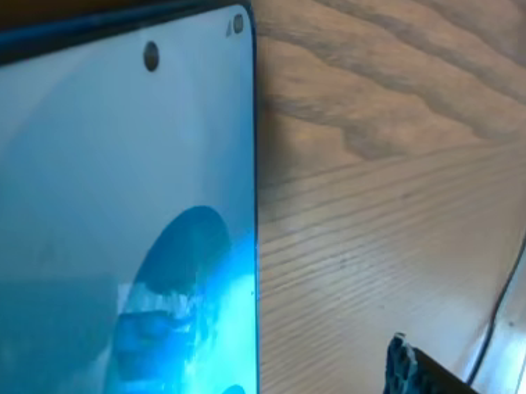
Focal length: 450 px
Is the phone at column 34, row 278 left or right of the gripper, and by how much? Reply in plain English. To be in line with the phone at column 34, row 278, the fingertips should slide 2.9 cm to the left.
